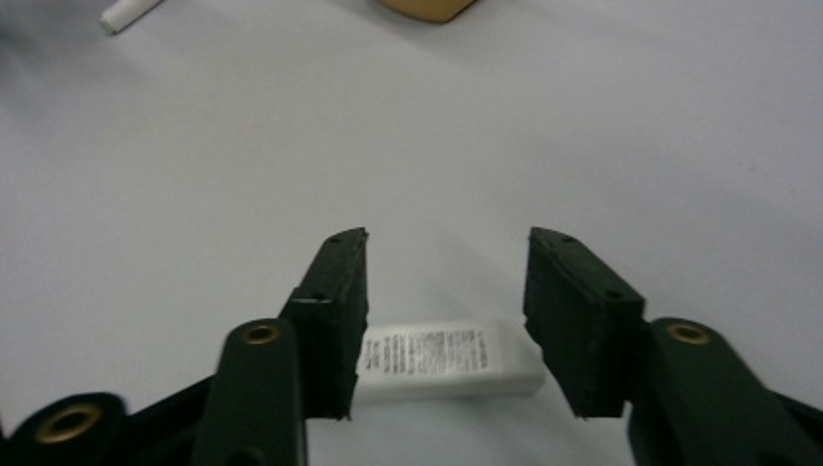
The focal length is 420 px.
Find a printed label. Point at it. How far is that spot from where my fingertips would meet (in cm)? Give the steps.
Where the fingertips would meet: at (444, 257), depth ≈ 11.2 cm
Printed label: at (441, 358), depth ≈ 12.2 cm
Forward = object depth − fingertip depth = 12.2 − 11.2 = 1.0 cm
Right of the fingertips ≈ 0.0 cm
Down from the fingertips ≈ 3.0 cm
Total distance = √(forward² + right² + down²) = √(1.0² + 0.0² + 3.0²) = 3.2 cm
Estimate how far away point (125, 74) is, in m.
0.250
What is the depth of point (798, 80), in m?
0.187
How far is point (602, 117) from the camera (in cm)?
18.9
